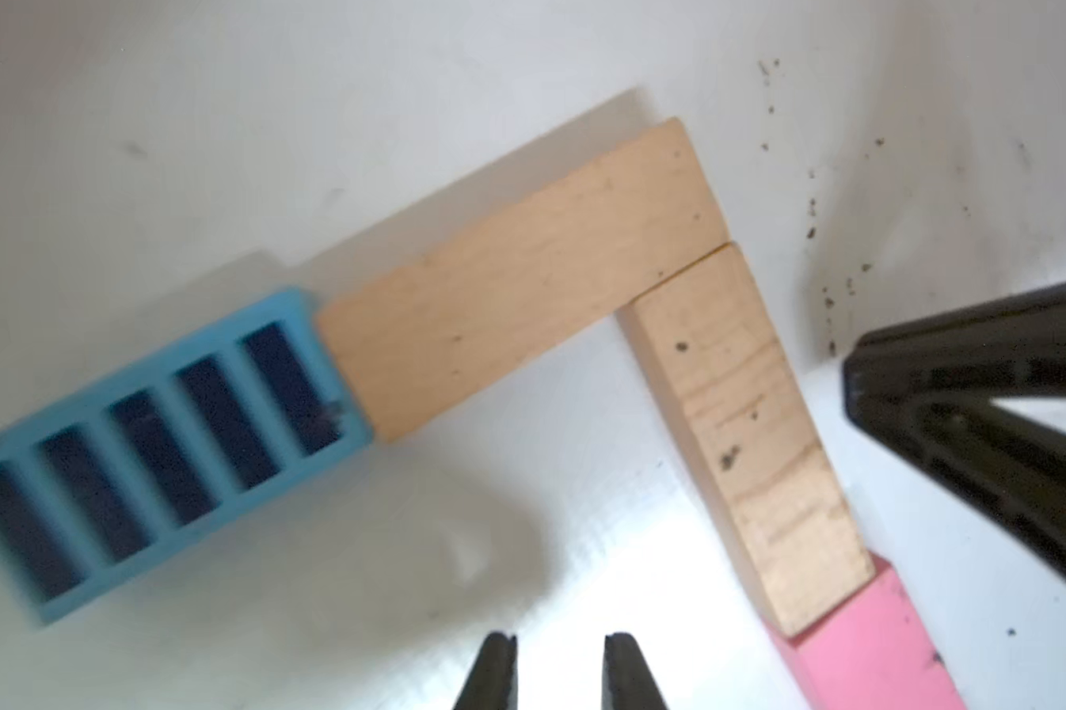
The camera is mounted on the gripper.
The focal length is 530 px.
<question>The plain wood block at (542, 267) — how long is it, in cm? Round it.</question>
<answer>7 cm.</answer>
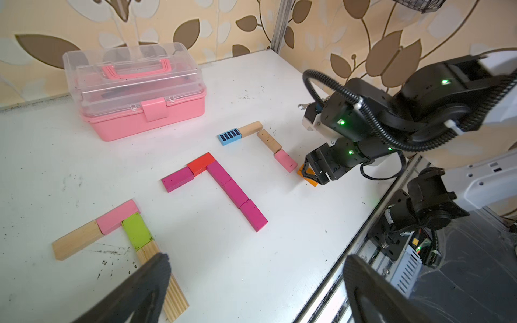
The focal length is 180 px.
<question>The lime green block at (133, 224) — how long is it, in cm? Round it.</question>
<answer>6 cm.</answer>
